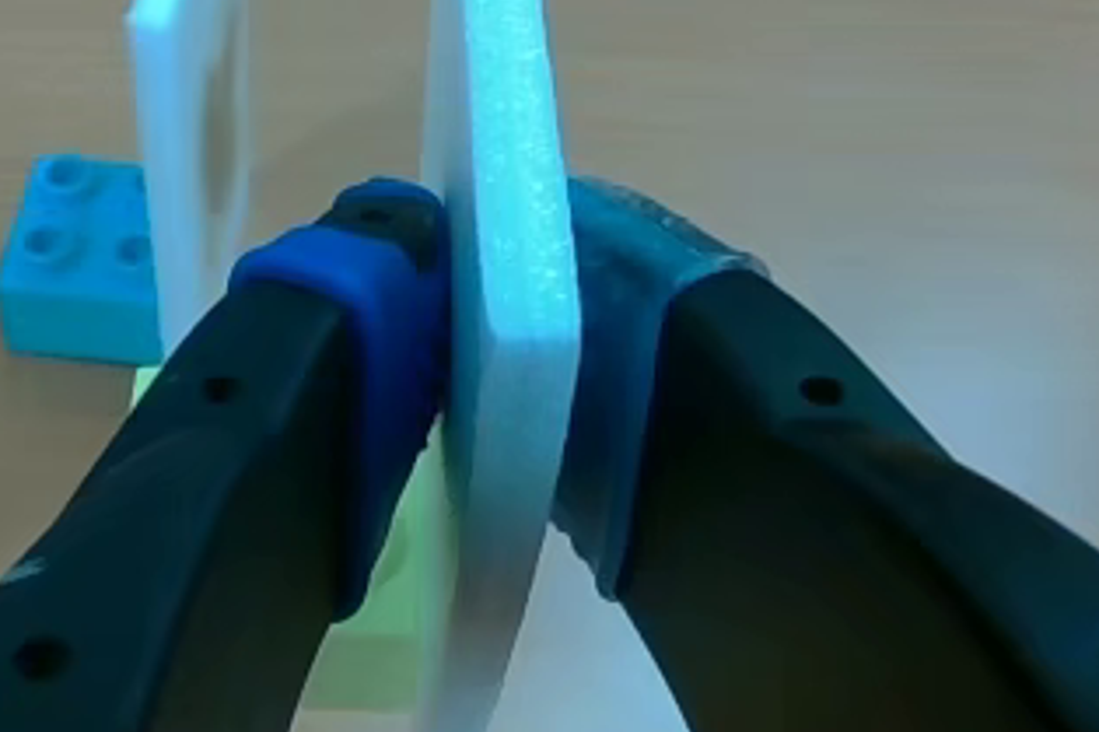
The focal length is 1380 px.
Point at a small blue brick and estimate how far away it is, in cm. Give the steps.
Location: (75, 295)
Edge pixels: (77, 155), (77, 355)
Size in pixels = 355 − 155 = 200 px
Actual size ≈ 3.7 cm
Depth = focal length × actual size ÷ size in pixels = 1380 × 3.7 ÷ 200 = 25.5 cm
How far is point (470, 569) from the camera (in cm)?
10.5
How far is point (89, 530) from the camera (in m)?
0.077
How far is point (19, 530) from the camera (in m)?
0.227
